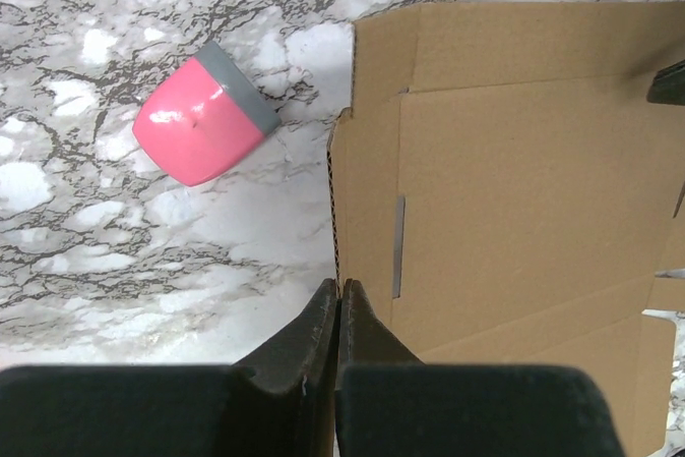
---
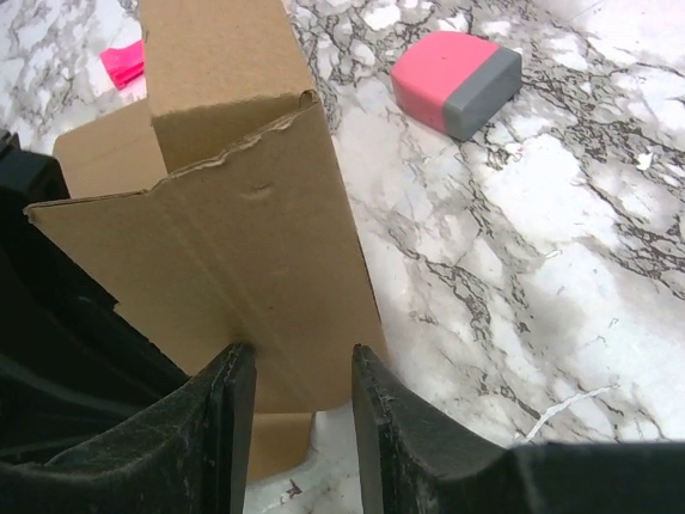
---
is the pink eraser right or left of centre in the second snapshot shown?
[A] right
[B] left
A
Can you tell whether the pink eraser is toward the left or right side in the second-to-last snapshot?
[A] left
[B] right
A
